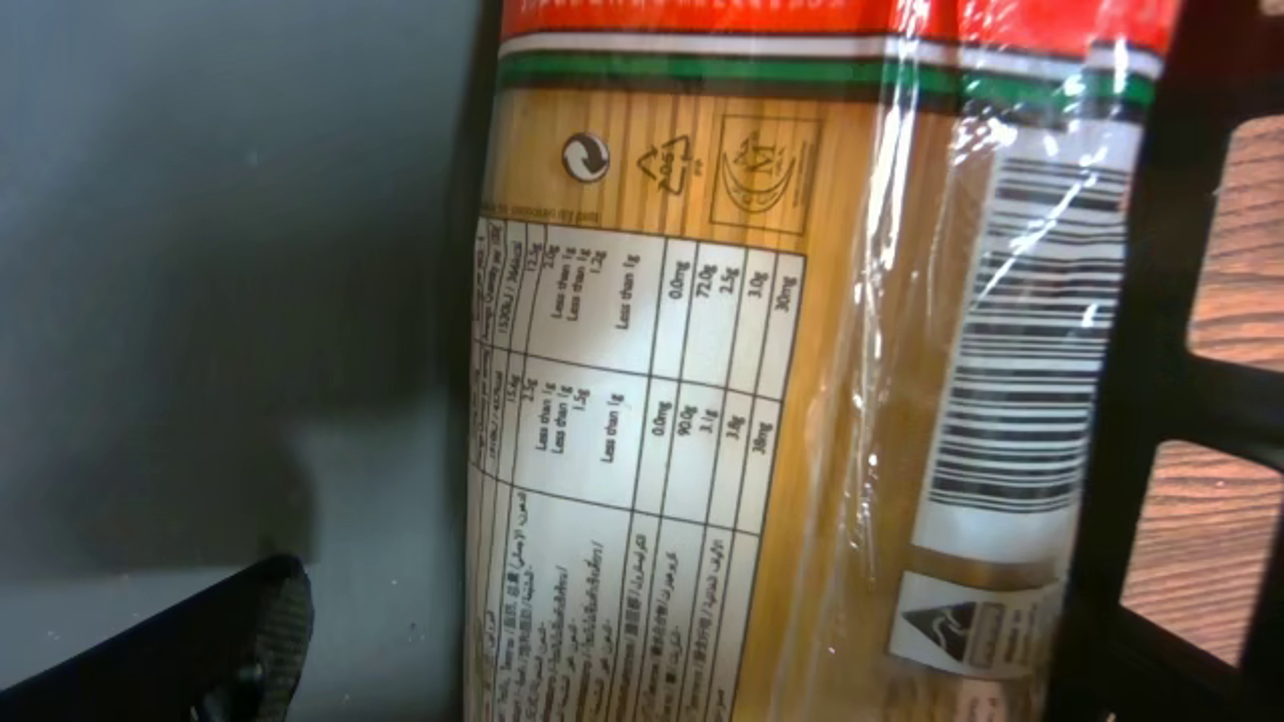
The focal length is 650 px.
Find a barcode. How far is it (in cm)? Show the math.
Position in the image: (1010, 454)
Edge pixels: (998, 511), (1067, 162)
Size in the image = sqrt((1067 - 998)**2 + (511 - 162)**2) = 356 px
Physical size ~ 3.5 cm
Distance from the camera = focal length * physical size / size in the image = 650 * 3.5 / 356 = 6.4 cm
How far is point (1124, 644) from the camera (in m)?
0.075
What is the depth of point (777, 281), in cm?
6.8
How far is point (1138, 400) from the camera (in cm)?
7.8
